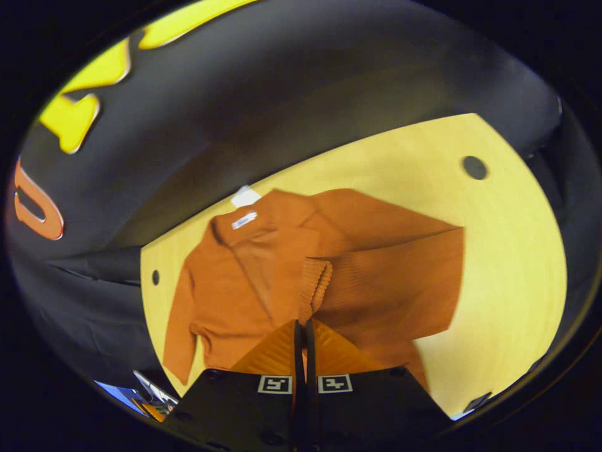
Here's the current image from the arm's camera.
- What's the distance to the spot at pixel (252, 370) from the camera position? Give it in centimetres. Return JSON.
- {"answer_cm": 7.0}
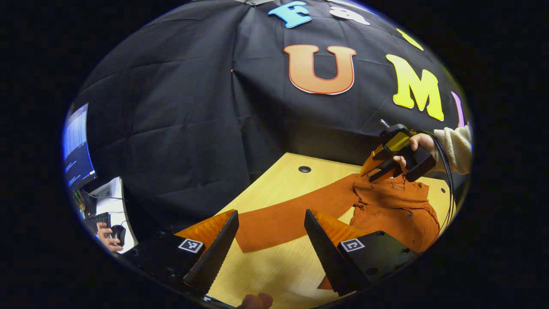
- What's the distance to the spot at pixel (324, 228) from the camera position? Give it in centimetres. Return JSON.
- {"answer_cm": 10.1}
